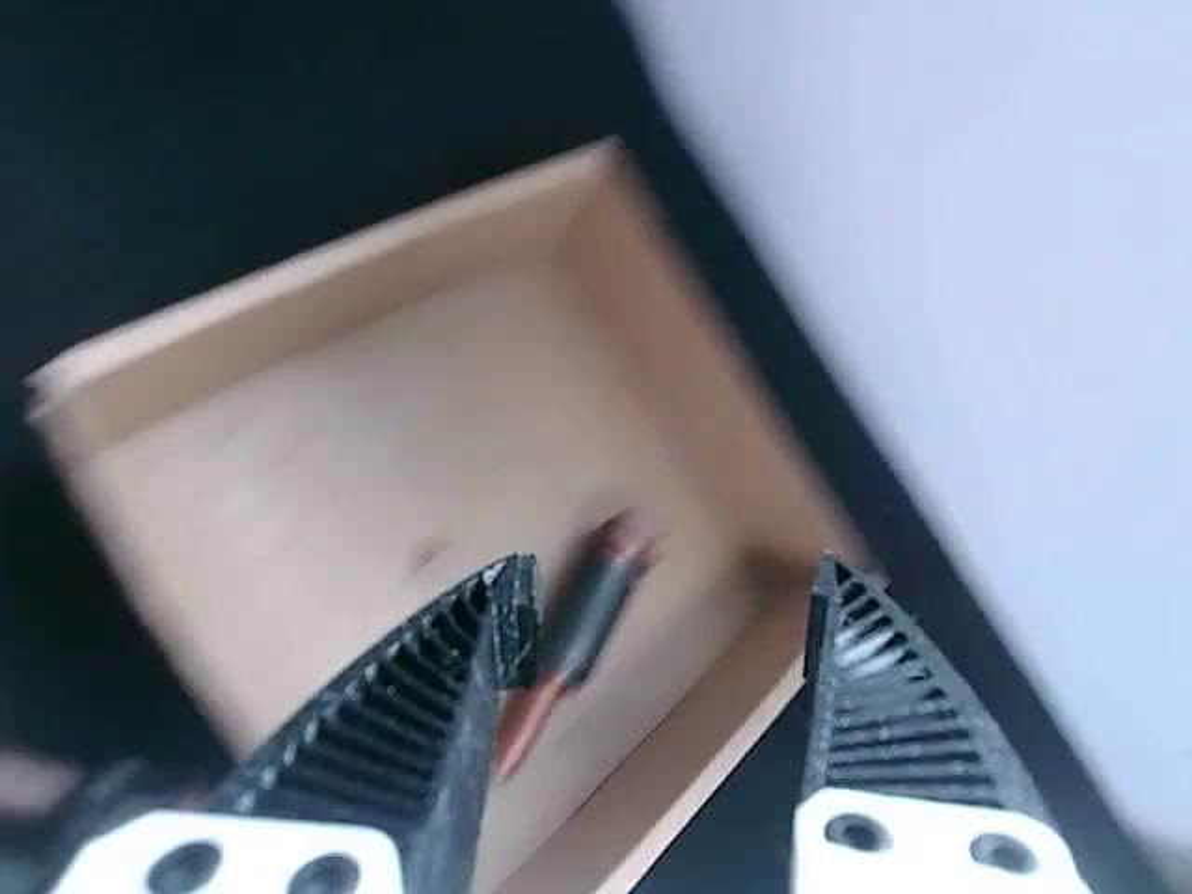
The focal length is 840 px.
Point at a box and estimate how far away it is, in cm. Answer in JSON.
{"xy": [433, 395], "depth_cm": 22.7}
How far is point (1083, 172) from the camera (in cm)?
23.1
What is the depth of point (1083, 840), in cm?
29.7
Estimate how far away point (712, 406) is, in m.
0.268
